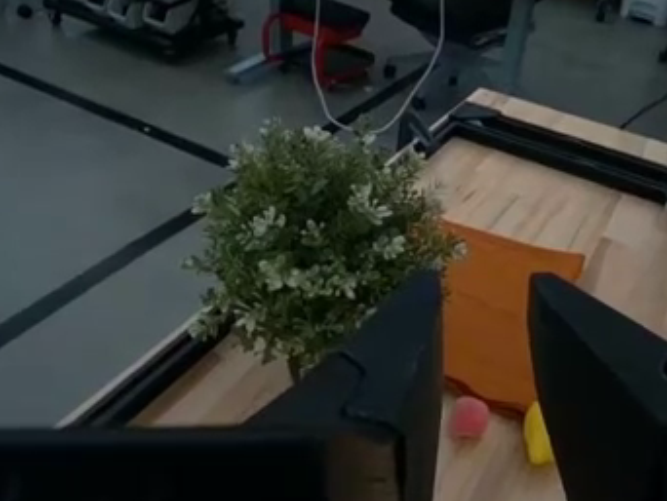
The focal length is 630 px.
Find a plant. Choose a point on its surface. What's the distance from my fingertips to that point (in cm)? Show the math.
Where the fingertips would meet: at (487, 309), depth ≈ 11.0 cm
Plant: at (322, 225), depth ≈ 40.9 cm
Ahead = object depth − fingertip depth = 40.9 − 11.0 = 29.9 cm
Right of the fingertips ≈ -7.9 cm
Down from the fingertips ≈ -0.2 cm
Distance = √(ahead² + right² + down²) = √(29.9² + (-7.9)² + (-0.2)²) = 30.9 cm
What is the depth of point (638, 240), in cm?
74.7
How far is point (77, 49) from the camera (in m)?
3.193
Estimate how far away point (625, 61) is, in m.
3.885
